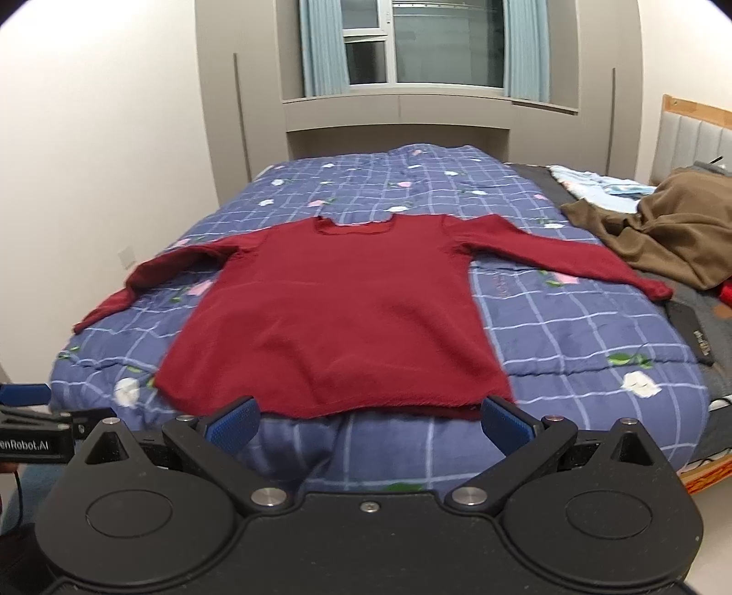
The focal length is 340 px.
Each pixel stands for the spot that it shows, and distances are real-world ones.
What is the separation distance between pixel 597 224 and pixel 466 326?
502 millimetres

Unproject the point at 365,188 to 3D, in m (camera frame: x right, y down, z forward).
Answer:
(-0.015, -0.369, 0.951)

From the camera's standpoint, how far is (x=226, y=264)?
0.54 meters

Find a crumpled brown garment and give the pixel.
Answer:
[663,243]

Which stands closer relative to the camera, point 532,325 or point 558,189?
point 532,325

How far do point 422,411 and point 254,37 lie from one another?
7.240 feet

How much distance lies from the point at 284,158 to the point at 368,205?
4.576 ft

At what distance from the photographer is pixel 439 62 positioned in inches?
81.61

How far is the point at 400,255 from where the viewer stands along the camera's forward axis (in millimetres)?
535

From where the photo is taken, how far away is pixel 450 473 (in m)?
0.23

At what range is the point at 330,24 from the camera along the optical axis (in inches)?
66.81

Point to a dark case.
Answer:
(691, 336)

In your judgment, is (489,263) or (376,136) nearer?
(489,263)

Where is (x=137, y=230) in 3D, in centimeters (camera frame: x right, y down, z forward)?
(-111.8, -40.7, 132.4)

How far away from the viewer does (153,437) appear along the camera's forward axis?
0.254 ft

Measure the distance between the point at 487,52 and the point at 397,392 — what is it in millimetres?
2898

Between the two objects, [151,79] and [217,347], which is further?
[151,79]

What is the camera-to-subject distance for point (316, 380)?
298 millimetres

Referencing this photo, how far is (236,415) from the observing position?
0.355 feet

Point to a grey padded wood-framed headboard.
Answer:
[696, 132]
